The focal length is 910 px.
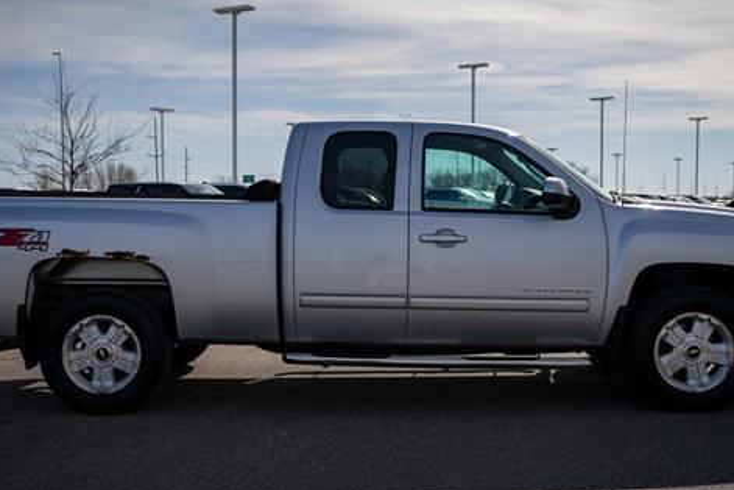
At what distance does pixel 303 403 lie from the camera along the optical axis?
675cm

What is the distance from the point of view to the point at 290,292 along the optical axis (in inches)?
249

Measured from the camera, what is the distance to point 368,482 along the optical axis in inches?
190

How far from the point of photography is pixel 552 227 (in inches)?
249

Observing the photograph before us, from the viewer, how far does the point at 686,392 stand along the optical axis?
20.9 feet

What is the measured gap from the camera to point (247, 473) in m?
4.99

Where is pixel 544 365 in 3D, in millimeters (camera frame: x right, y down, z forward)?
(1219, 829, 6236)

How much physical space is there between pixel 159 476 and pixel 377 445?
1.35m

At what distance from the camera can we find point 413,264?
247 inches

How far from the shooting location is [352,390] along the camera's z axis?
7.20m

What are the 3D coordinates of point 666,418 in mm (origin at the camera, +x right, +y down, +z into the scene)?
(2059, 1196, 6256)

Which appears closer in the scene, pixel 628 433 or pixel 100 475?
pixel 100 475

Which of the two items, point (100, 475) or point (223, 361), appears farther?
point (223, 361)

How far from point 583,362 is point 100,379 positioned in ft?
11.1

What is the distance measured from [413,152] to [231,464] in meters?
2.56

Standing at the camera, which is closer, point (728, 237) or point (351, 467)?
point (351, 467)

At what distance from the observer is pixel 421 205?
6338 mm

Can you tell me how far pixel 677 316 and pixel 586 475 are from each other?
1.87 m

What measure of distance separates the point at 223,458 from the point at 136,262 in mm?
1811

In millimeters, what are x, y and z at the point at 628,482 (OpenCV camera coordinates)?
(1393, 1265, 4833)

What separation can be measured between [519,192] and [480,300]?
2.71ft

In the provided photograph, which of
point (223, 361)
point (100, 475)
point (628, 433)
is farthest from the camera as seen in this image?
point (223, 361)

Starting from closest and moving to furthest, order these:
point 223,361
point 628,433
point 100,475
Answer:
point 100,475
point 628,433
point 223,361
